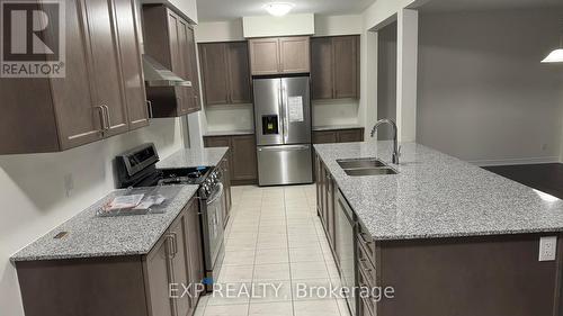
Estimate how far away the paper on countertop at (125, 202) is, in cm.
227.9
